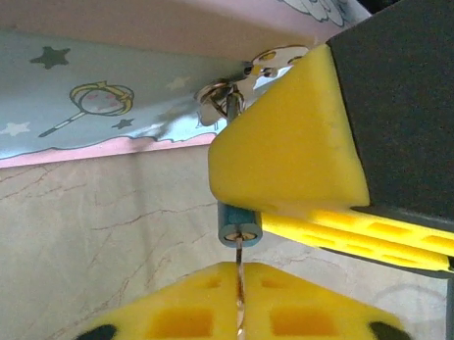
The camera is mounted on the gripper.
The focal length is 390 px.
[request] Tell me if the tool tip is pointed at the small metal hasp seen at (222, 98) with no more than 0.01 m of miss. Write 1 for yes and 0 for no.
[reply] 0
[request] Horizontal and vertical move so the jaws point at the padlock seen at (241, 225), in m?
[reply] 0.000 right and 0.009 up
[request] Along the approach axis, how far is the small metal hasp seen at (222, 98) ahead of the jaws, in m? Leave out the unit.
[reply] 0.047
[request] What distance is the padlock seen at (241, 225) from the camera at, in m? Leave out the unit.
[reply] 0.099
